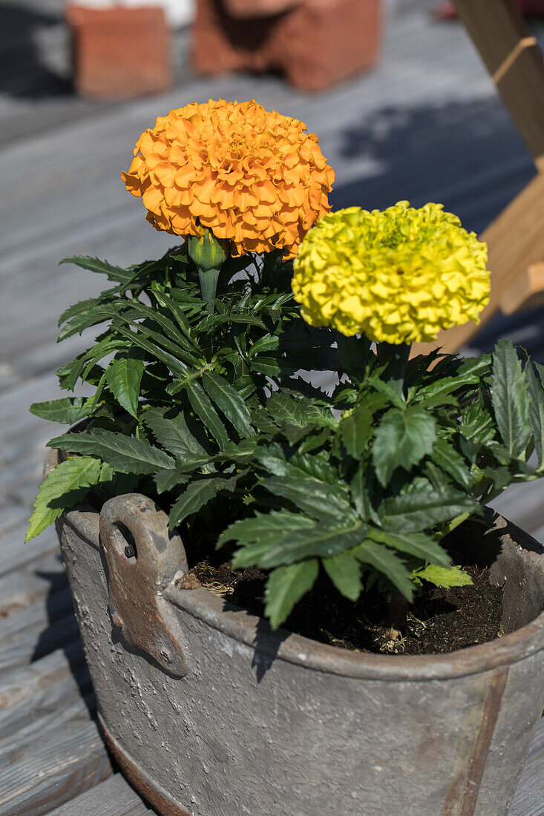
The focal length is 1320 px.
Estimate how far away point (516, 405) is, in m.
0.54
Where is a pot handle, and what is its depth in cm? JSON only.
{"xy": [144, 579], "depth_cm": 54.2}
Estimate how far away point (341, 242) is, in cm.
49.3
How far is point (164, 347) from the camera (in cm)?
57.4
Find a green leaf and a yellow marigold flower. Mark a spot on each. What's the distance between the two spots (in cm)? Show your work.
Green leaf: at (300, 544), depth ≈ 48.8 cm
Yellow marigold flower: at (231, 176), depth ≈ 53.5 cm
Offset across the image ≈ 14.7 cm
Depth offset = 53.5 − 48.8 = 4.7 cm
Straight-line distance = √(offset across the image² + depth offset²) = √(14.7² + 4.7²) = 15.4 cm
